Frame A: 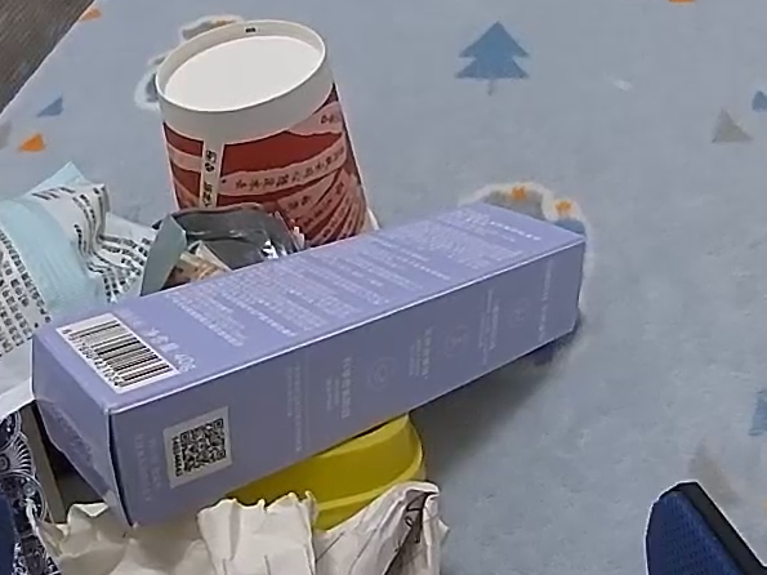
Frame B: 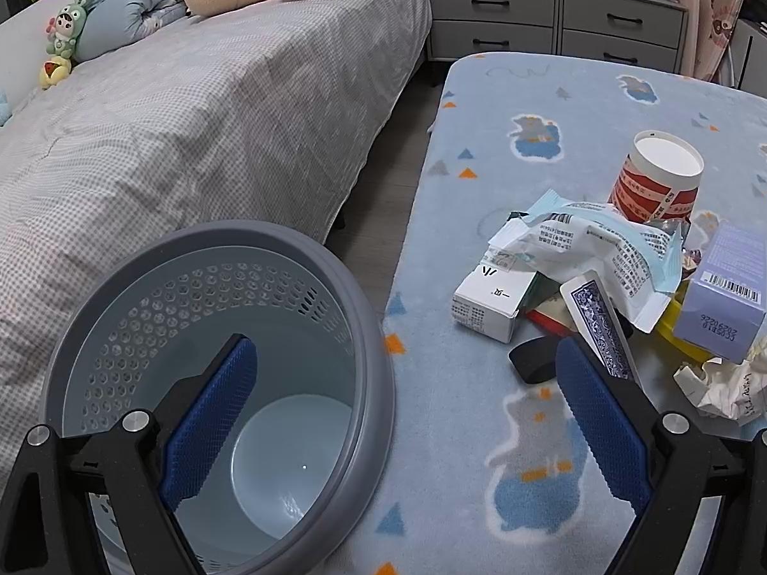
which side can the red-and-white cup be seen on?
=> right
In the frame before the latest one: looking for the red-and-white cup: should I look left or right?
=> left
